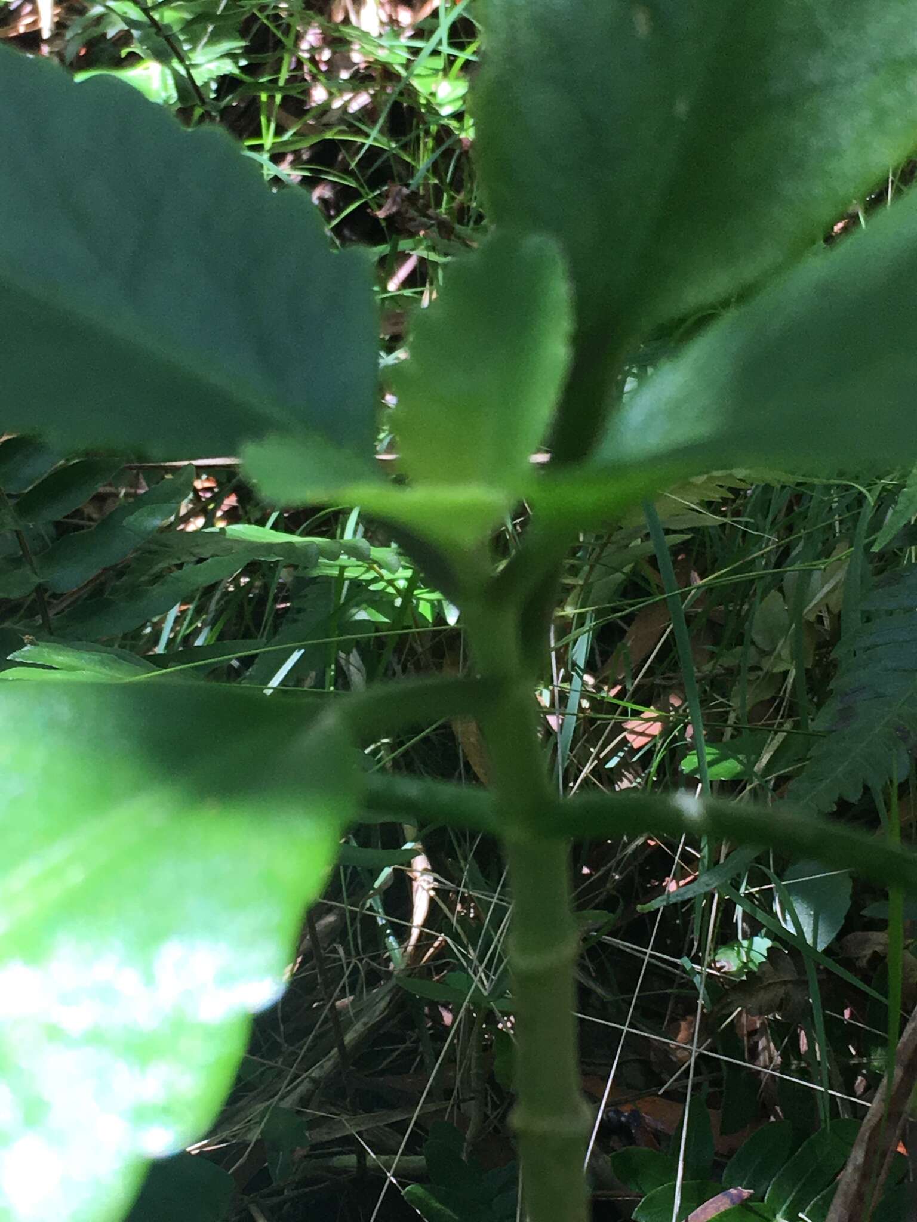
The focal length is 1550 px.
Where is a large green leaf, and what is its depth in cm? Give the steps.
Position in the image: (486, 366)
Edges: (444, 483), (529, 236)
Span in the image = √((529 - 444)² + (483 - 236)²) = 261 px
True span ≈ 3.8 cm
Distance = focal length · true span / span in the image = 1550 · 3.8 / 261 = 22.6 cm
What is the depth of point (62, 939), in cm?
20.1
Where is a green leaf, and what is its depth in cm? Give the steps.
Position in the image: (374, 495)
Edges: (242, 456), (492, 524)
Span in the image = √((492 - 242)² + (524 - 456)²) = 259 px
True span ≈ 3.4 cm
Distance = focal length · true span / span in the image = 1550 · 3.4 / 259 = 20.3 cm
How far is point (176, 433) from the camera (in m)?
0.258
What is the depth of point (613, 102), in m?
0.266
